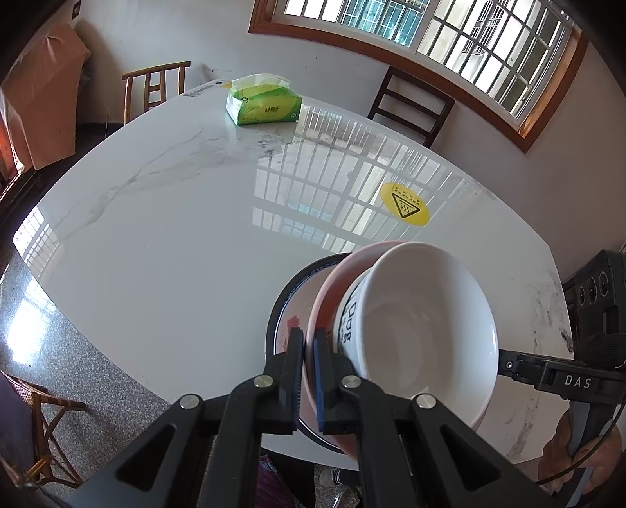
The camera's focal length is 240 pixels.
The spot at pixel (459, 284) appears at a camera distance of 14.5 cm.
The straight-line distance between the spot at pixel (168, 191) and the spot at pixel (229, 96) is 26.4 cm.
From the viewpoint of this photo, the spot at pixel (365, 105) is 96.0 cm away.
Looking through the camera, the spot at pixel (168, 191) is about 27.6 cm away.
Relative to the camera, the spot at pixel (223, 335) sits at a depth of 20.7 cm.
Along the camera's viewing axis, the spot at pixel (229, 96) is 37.1 cm out.
